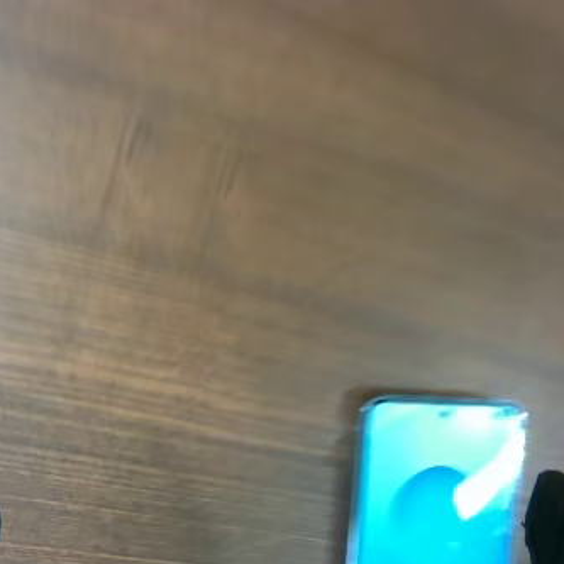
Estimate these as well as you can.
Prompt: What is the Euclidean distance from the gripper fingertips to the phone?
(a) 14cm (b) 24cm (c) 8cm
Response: a

